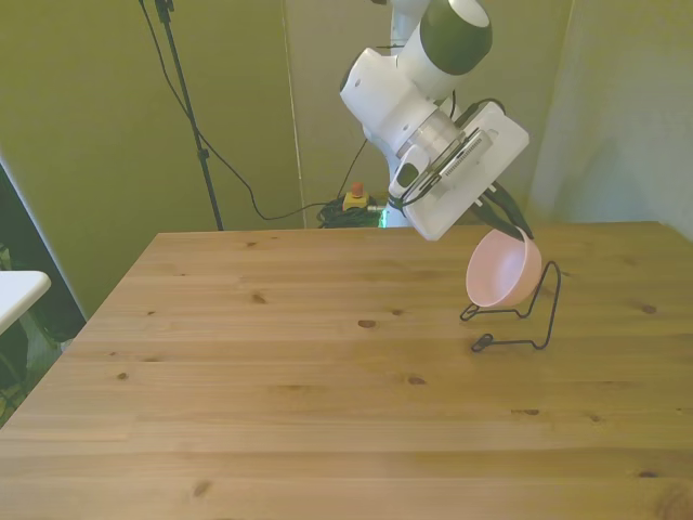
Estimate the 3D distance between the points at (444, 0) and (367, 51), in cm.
11.2
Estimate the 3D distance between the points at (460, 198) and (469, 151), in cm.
6.6
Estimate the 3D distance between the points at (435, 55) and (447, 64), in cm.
1.9
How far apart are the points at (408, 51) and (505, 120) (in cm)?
16.3
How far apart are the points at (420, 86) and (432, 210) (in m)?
0.175
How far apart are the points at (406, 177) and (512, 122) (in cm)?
16.3
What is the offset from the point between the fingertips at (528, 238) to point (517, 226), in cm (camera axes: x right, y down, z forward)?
-2.2, -1.6, -1.1
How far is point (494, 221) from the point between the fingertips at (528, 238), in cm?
5.9
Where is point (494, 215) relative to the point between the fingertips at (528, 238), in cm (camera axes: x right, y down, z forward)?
-5.3, -3.3, -1.2
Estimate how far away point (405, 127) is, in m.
0.570
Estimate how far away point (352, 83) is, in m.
0.573
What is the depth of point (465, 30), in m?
0.530
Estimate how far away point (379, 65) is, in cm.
57.0
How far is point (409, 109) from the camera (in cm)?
56.7
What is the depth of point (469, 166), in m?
0.591
